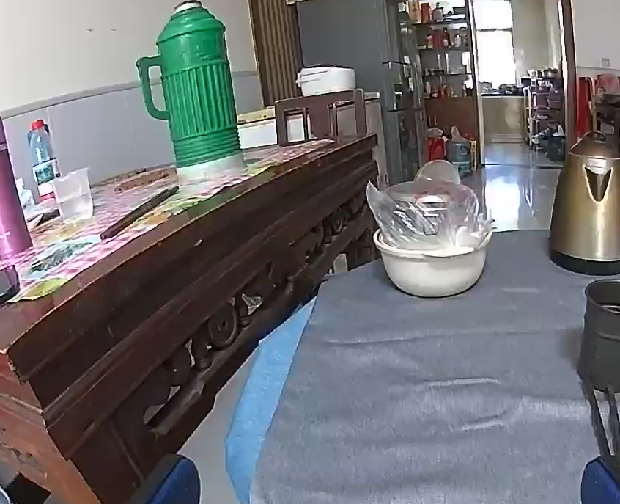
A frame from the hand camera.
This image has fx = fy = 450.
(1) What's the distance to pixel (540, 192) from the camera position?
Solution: about 3.33 m
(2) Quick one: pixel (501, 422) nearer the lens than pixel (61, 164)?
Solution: yes
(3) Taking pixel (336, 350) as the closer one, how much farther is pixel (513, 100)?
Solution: about 3.90 m
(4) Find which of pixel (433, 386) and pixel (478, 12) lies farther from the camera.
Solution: pixel (478, 12)
